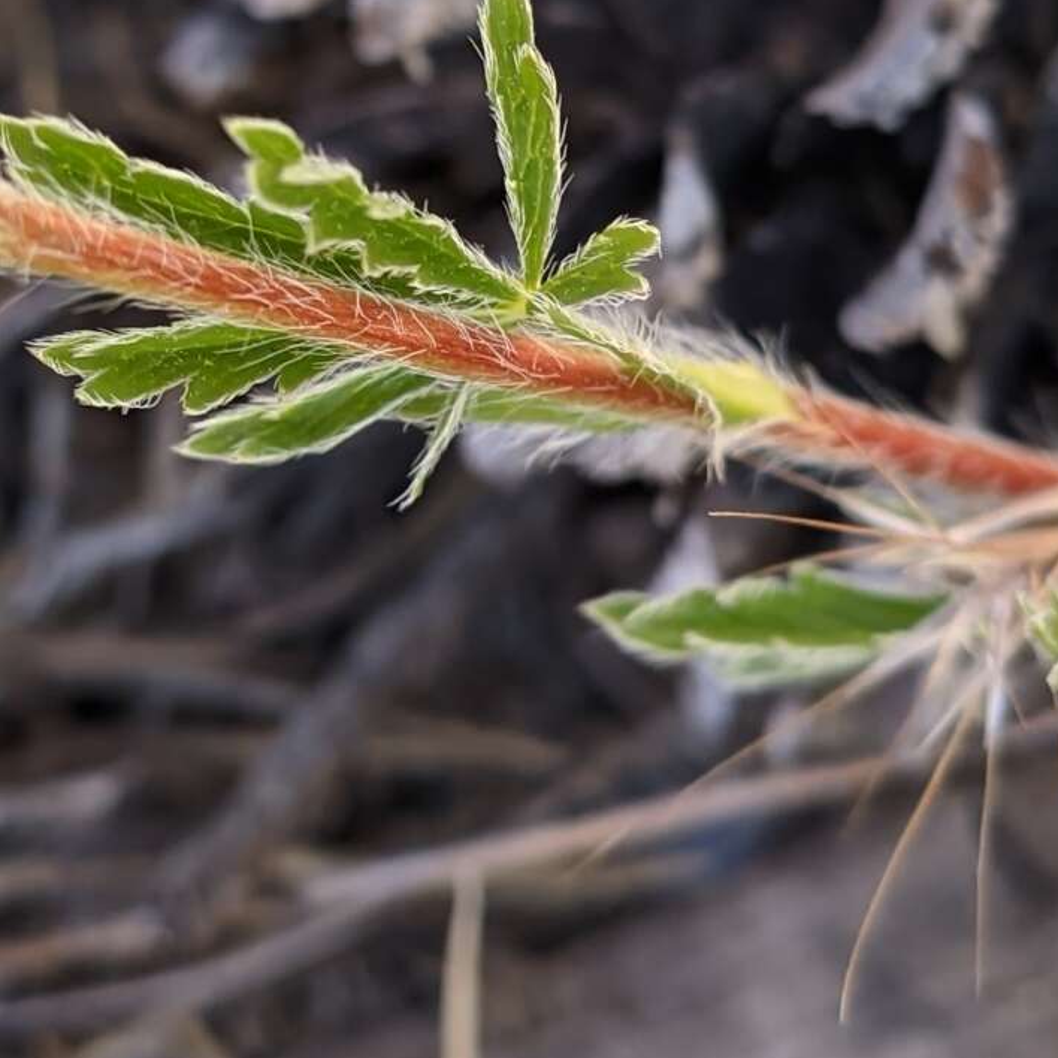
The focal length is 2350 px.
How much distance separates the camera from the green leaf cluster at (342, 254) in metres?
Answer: About 0.077 metres
